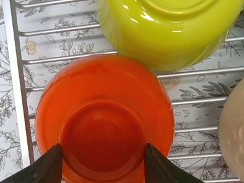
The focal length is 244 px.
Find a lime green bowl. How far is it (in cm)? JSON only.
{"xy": [172, 13], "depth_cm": 14.5}
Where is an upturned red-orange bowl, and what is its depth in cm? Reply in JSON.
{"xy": [104, 124], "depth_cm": 14.4}
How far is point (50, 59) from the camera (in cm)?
25.0
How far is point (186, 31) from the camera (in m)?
0.149
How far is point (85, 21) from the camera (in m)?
0.243
